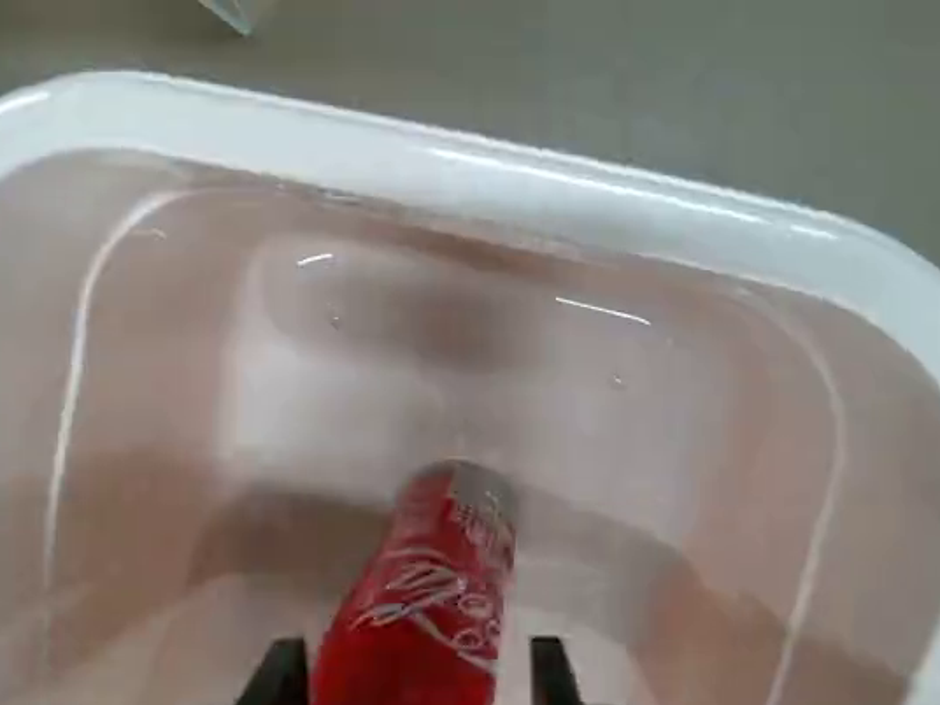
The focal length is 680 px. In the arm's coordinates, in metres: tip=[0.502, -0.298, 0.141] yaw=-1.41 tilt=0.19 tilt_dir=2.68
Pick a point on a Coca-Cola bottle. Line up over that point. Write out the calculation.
Coca-Cola bottle: pixel (414, 651)
Where the gripper would land: (436, 612)
Gap right in the picture ≈ -0.003 m
Gap up in the picture ≈ -0.002 m
Picture right, in the arm's axes = (cos(yaw), sin(yaw)) = (cos(-1.41), sin(-1.41)) = (0.160, -0.987)
Picture up, in the arm's axes = (-sin(yaw), cos(yaw)) = (0.987, 0.160)
Move = gap right * picture right + gap up * picture up = -0.003 * (0.160, -0.987) + (-0.002) * (0.987, 0.160) = (-0.002, 0.003) m
New position = tip + move = (0.502, -0.298) + (-0.002, 0.003) = (0.500, -0.295) m
Length of the move = sqrt((-0.002)^2 + 0.003^2) = 0.004 m
Lined up before the move (within 0.02 m)? 0.004 < 0.02, so yes
